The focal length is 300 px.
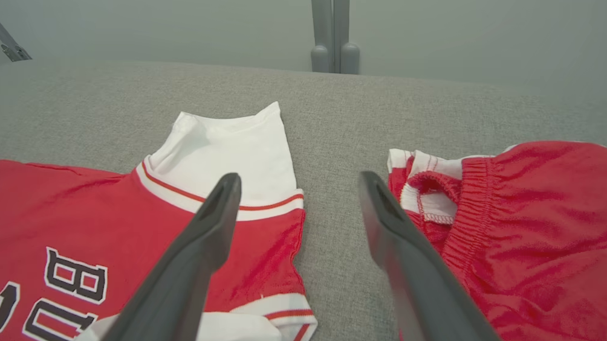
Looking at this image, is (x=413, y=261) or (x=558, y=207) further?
(x=558, y=207)

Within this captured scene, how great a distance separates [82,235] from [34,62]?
0.44 m

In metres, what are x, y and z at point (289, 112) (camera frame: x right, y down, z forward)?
(-0.014, -0.060, 0.303)

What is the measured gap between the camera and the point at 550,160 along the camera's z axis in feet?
0.67

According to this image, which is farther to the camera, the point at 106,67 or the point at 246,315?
the point at 106,67

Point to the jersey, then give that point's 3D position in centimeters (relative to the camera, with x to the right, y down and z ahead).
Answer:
(82, 212), at (-18.5, 3.5, 23.9)

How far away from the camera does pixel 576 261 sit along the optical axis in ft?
0.54

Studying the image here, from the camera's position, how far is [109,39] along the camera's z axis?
0.72 metres

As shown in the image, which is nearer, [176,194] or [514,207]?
[514,207]

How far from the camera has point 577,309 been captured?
0.15 m

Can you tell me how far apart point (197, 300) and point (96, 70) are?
47.5 centimetres

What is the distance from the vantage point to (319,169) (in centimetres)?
25.0

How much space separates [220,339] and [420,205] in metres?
0.15

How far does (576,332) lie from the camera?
0.14 m

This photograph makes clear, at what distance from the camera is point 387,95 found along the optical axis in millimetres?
319

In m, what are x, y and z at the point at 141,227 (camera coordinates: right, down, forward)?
(-0.125, 0.044, 0.225)

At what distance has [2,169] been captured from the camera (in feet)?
0.93

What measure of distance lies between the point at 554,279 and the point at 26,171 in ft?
1.40
